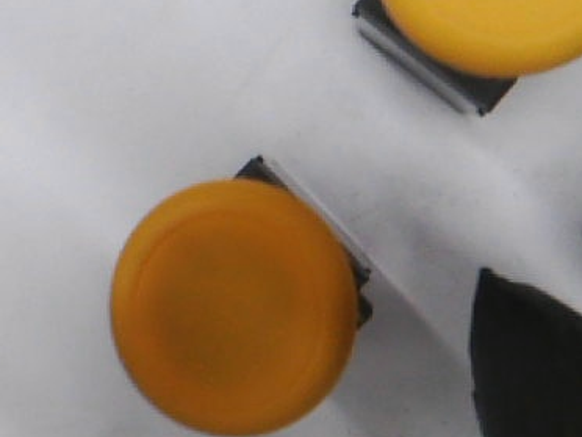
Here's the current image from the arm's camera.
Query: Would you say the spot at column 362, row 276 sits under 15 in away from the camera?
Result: Yes.
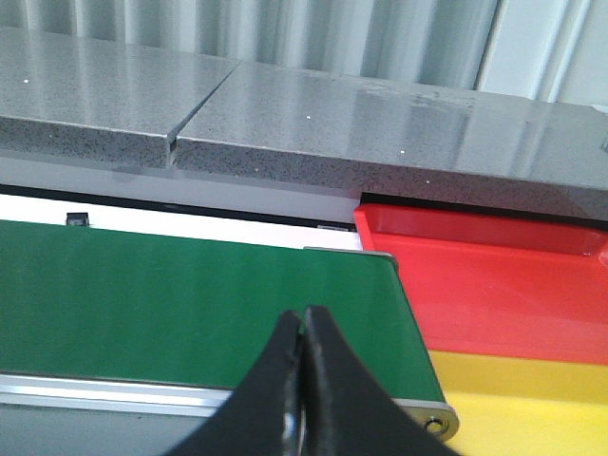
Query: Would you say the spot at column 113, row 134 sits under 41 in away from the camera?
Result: Yes.
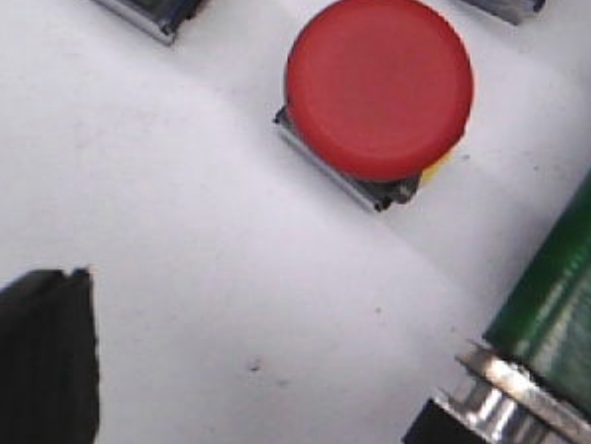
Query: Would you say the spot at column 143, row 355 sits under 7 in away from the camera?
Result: No.
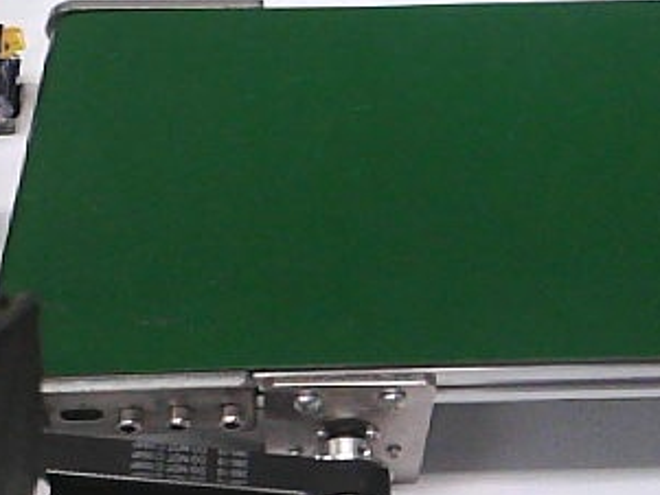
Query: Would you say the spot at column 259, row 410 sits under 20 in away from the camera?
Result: Yes.
